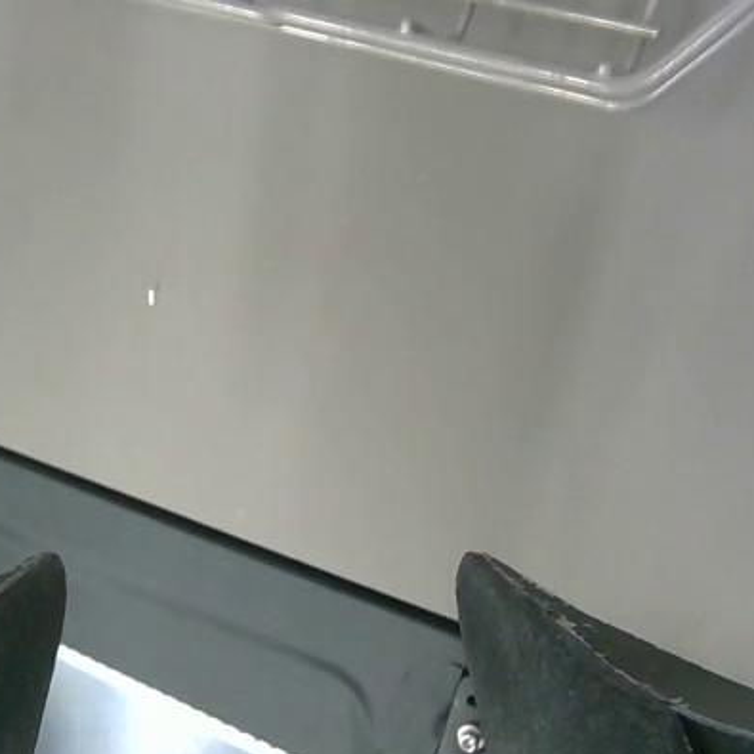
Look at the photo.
Input: In this image, is the rack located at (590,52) less than 0.1 m from the tips of the fingers?
Output: nope
